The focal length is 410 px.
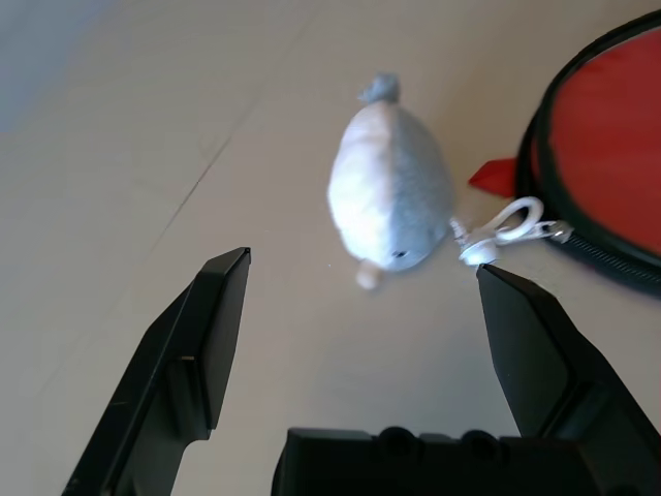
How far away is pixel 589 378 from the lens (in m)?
0.08

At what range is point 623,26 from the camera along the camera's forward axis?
9.01 inches

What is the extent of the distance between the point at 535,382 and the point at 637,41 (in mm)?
234

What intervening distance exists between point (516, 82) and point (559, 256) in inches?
4.98

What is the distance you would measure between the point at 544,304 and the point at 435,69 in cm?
25.5

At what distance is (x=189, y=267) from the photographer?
319mm

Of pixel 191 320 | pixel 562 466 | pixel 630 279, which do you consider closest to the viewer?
pixel 562 466

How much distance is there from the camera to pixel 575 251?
200 mm

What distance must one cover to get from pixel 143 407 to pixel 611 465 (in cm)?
8.2

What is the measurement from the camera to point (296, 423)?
0.23 metres

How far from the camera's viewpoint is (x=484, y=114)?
0.865 ft

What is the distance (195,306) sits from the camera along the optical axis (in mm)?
90

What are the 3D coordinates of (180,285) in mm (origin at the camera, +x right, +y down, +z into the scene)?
(-116, 27, 314)

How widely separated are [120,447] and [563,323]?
0.290 feet

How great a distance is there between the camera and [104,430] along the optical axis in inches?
2.49

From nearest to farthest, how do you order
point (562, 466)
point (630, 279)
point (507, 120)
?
point (562, 466) < point (630, 279) < point (507, 120)

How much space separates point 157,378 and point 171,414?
10 mm

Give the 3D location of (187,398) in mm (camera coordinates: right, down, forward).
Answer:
(-29, 30, 81)

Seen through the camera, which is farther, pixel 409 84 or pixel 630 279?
pixel 409 84

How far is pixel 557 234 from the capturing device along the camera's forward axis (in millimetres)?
202

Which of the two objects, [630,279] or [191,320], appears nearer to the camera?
[191,320]

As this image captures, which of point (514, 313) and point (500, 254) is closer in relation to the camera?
point (514, 313)

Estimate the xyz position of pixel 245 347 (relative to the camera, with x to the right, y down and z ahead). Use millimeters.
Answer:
(-55, 63, 263)
